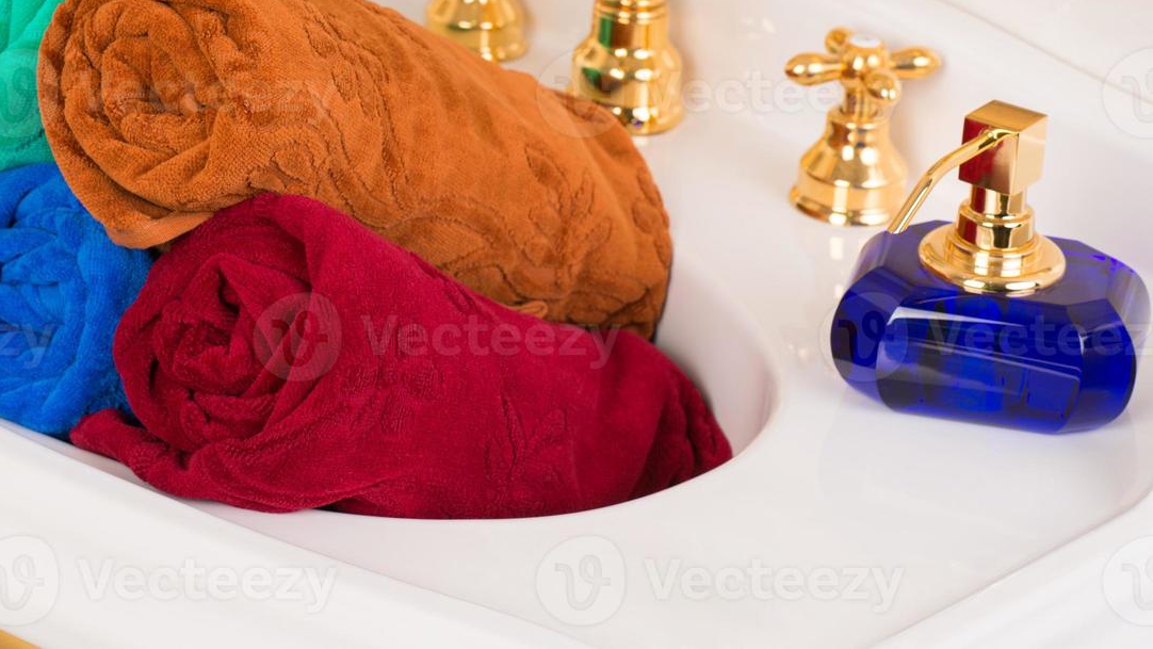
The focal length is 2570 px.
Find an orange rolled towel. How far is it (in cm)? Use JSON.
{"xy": [344, 132], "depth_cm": 105.0}
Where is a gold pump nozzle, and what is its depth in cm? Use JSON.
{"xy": [990, 206], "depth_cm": 108.6}
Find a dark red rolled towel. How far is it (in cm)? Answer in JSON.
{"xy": [382, 383], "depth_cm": 101.1}
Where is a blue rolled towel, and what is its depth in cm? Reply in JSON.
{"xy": [14, 302], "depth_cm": 107.3}
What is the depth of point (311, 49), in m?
1.05
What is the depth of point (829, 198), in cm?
126.1
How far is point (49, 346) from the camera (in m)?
1.07
